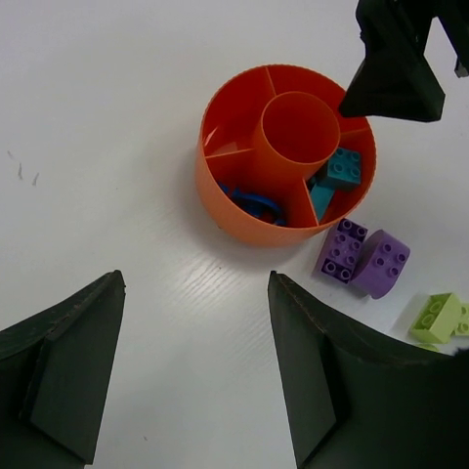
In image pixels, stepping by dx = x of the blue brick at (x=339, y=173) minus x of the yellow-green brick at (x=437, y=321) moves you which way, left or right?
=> Left
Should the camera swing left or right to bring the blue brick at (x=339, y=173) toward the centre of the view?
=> Right
